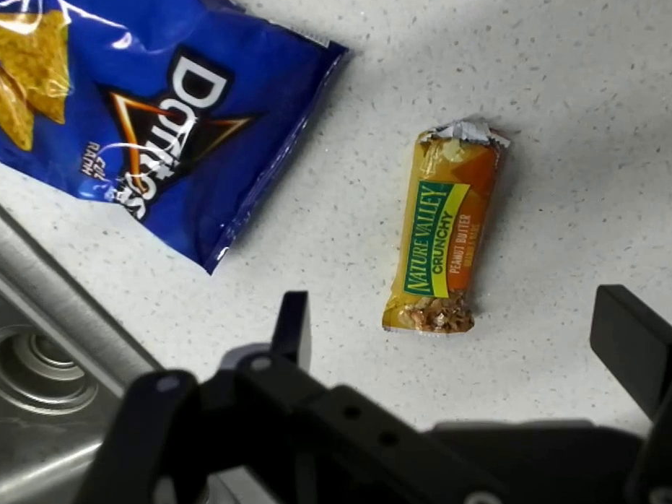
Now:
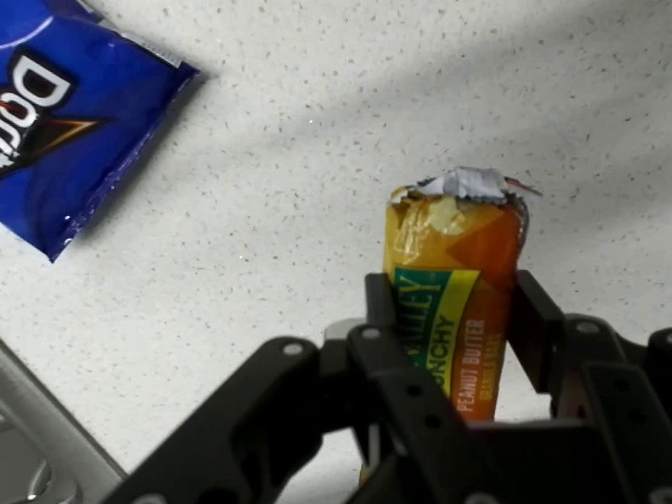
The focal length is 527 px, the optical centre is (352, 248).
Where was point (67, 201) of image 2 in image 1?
[222, 208]
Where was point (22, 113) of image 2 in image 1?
[181, 119]
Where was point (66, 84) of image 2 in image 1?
[223, 81]
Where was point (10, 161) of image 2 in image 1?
[171, 171]
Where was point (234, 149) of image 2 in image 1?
[381, 130]
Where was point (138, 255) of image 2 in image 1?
[287, 257]
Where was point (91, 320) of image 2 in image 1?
[242, 331]
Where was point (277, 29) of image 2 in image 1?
out of view
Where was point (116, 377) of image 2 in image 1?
hidden
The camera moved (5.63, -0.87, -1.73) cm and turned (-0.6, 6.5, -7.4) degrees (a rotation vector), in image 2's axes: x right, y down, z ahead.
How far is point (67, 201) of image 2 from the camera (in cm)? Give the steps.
In image 1: (222, 208)
Lens distortion: small
Corrected for the turn = (222, 208) rotated by (0.6, -6.5, 7.4) degrees = (163, 180)
Parallax in x = 163 − 67 = 96 px
Pixels from centre = 163 − 352 = -189 px
Depth = (focal length × move right − pixels from centre × move ahead) / parallax = (527 × 5.63 − (-189) × (-1.73)) / 96 = (2967.01 − 326.97) / 96 = 2640.04 / 96 = 27.5 cm
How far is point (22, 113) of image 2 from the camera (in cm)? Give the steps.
In image 1: (181, 119)
Lens distortion: small
Corrected for the turn = (181, 119) rotated by (0.6, -6.5, 7.4) degrees = (131, 82)
Parallax in x = 131 − 22 = 109 px
Pixels from centre = 131 − 352 = -221 px
Depth = (focal length × move right − pixels from centre × move ahead) / parallax = (527 × 5.63 − (-221) × (-1.73)) / 109 = (2967.01 − 382.33) / 109 = 2584.68 / 109 = 23.7 cm
